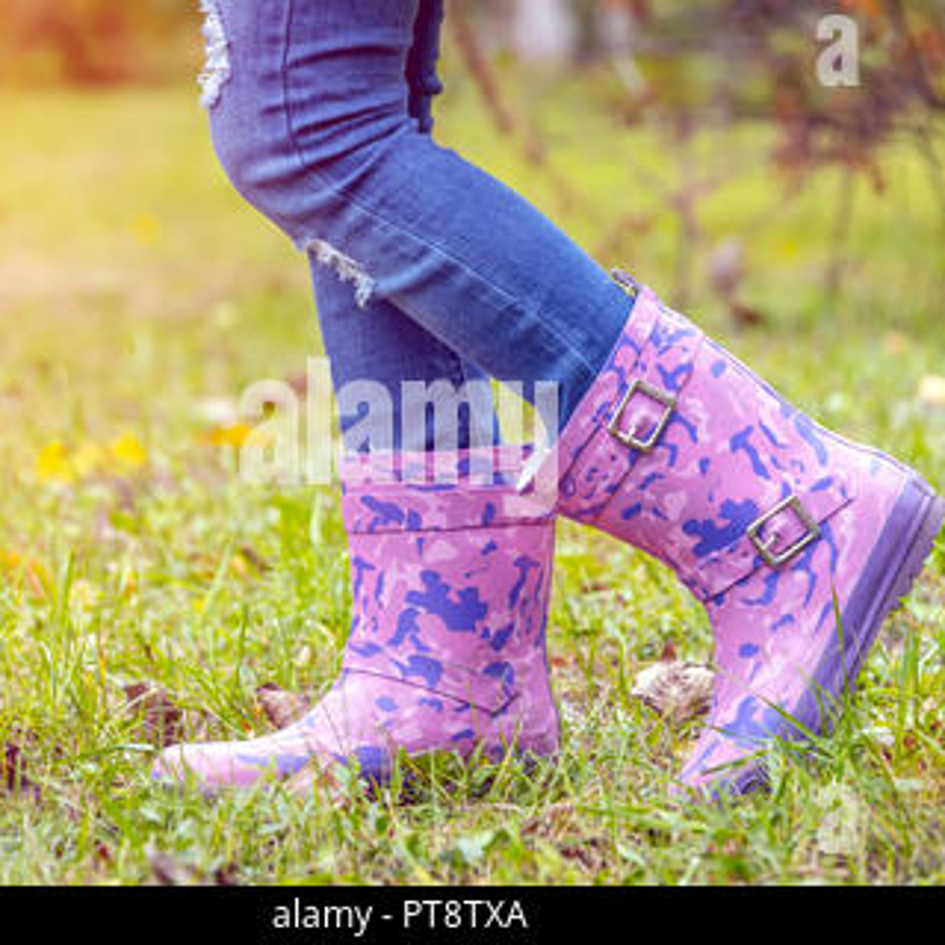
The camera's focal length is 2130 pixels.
- wondering how long the purple rubber boot @ 742,530 is
Use millimeters. Tell me briefly.
- Roughly 250 millimetres at its longest.
- Grasp planning: width of the purple rubber boot @ 742,530 in millimeters? Tell me briefly.
- Around 123 millimetres, I'd say.
- What would you say the width of the boot strap @ 444,686 is in millimeters? Tell me briefly.
- Something like 18 millimetres.
- Report the longest visible dimension of the boot cuff @ 438,491. Use millimeters. Tell me briefly.
- around 109 millimetres
